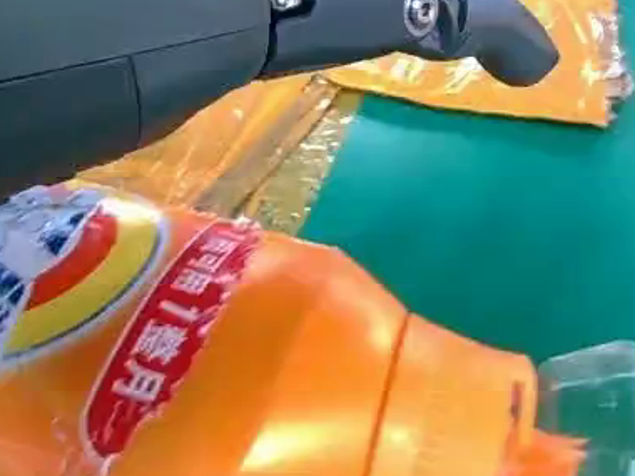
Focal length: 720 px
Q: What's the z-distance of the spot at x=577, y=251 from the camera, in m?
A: 0.248 meters
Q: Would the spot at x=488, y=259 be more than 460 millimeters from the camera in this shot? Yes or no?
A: No
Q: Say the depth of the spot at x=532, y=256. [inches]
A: 9.7 inches
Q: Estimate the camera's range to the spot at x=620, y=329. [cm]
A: 22.4 centimeters
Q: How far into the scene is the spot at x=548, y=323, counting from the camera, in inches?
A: 8.9 inches
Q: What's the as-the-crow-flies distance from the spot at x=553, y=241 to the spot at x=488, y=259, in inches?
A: 1.0 inches
